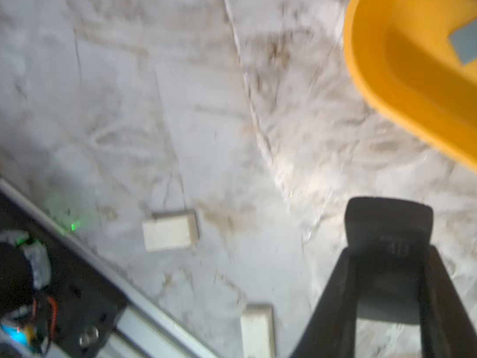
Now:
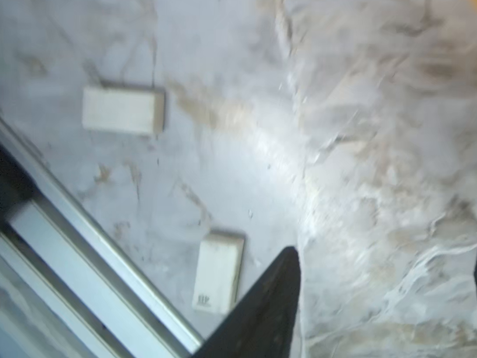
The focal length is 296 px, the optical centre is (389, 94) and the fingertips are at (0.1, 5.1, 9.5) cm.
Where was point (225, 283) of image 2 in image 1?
[263, 345]
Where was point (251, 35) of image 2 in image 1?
[242, 155]
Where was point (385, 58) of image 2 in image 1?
[342, 147]
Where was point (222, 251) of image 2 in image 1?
[255, 321]
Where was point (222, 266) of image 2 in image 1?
[259, 332]
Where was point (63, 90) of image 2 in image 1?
[130, 226]
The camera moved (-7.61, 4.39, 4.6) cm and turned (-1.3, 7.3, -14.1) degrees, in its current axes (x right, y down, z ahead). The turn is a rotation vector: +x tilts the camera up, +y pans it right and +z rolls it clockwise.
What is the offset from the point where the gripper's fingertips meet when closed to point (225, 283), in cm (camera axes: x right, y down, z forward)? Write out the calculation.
Same point in image 1: (263, 345)
Lens distortion: small, but non-square pixels can throw off triangulation
Estimated depth ≈ 19.1 cm
Right of the camera ≈ -10.6 cm
Down from the camera ≈ 11.4 cm
Offset = (right, down, depth) - fingertips = (-10.6, 11.4, 19.1) - (0.1, 5.1, 9.5) = (-10.7, 6.3, 9.6) cm
Between the fingers? no
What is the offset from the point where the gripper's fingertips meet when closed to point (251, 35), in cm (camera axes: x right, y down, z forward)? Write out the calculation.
Same point in image 1: (242, 155)
Lens distortion: small, but non-square pixels can throw off triangulation
Estimated depth ≈ 19.3 cm
Right of the camera ≈ -9.0 cm
Down from the camera ≈ -3.6 cm
Offset = (right, down, depth) - fingertips = (-9.0, -3.6, 19.3) - (0.1, 5.1, 9.5) = (-9.1, -8.7, 9.8) cm
Between the fingers? no
